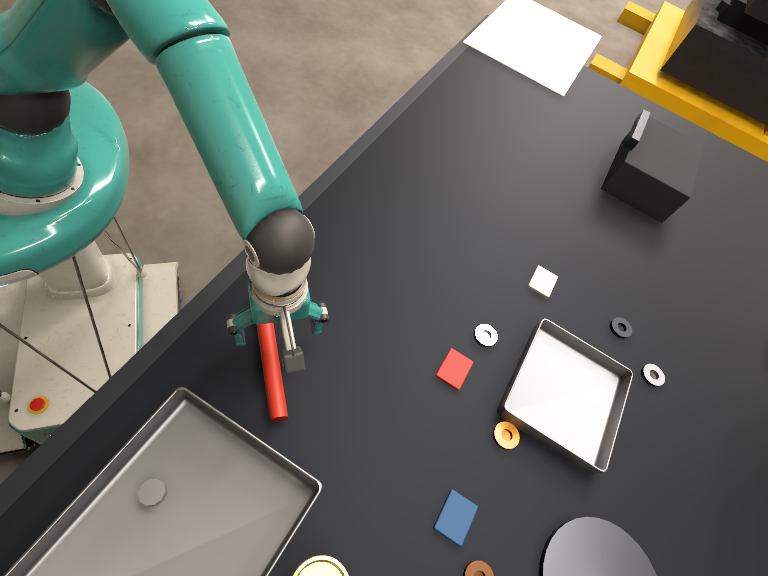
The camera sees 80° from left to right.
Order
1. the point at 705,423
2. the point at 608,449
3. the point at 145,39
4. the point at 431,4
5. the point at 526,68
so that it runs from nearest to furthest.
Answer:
the point at 145,39, the point at 608,449, the point at 705,423, the point at 526,68, the point at 431,4

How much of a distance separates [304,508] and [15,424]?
38.62 inches

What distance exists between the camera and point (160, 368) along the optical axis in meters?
0.677

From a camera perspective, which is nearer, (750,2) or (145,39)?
(145,39)

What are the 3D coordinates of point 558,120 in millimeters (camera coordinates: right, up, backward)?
(455, 436, -1195)

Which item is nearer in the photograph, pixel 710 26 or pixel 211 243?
pixel 211 243

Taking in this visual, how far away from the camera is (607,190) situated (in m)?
1.080

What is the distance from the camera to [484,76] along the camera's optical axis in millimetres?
1230

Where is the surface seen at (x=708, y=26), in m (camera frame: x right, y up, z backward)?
(1.788, 1.441, -2.528)

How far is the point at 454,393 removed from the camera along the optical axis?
750 mm

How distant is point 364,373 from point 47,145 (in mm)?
586

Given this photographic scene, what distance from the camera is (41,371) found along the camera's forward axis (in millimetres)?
1228

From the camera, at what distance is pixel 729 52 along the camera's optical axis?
8.272 ft

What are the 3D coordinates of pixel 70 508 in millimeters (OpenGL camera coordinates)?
(-366, -257, -535)

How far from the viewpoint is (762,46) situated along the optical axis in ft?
8.318

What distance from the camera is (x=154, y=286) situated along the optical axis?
4.863ft

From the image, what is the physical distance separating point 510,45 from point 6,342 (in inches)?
66.03

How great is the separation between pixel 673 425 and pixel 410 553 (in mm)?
517

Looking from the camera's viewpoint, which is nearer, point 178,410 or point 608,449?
point 178,410

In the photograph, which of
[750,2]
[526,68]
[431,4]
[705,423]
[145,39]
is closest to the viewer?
[145,39]

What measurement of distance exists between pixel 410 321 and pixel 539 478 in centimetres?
31.9

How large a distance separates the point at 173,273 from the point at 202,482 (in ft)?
3.484

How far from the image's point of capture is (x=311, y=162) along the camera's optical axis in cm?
210.5
